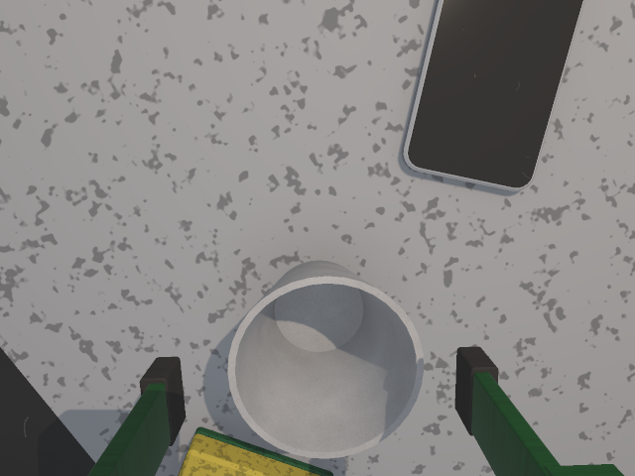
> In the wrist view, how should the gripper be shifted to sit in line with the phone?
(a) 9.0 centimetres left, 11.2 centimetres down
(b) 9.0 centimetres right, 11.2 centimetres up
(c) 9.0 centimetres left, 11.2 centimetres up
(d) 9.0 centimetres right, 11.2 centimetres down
(b) 9.0 centimetres right, 11.2 centimetres up
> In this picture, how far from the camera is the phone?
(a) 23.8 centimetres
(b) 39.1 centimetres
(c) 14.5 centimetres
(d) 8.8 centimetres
(a) 23.8 centimetres
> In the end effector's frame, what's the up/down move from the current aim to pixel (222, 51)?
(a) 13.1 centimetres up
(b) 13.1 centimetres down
(a) 13.1 centimetres up
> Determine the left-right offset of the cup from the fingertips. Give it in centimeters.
0.4 centimetres right
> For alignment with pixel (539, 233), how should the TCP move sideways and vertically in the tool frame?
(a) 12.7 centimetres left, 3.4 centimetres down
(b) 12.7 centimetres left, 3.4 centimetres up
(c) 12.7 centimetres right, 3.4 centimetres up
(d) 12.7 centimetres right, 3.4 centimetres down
(c) 12.7 centimetres right, 3.4 centimetres up
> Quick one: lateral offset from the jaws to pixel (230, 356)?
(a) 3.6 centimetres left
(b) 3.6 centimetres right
(a) 3.6 centimetres left
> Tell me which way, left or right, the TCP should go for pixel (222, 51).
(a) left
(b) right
(a) left
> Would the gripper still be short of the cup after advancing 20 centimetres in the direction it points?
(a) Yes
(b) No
(b) No
